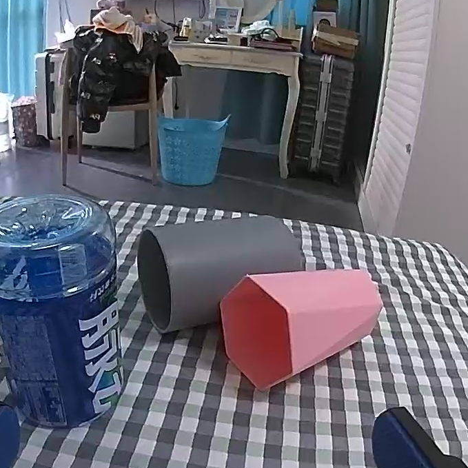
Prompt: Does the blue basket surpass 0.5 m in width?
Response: no

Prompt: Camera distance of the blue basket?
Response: 1.97 m

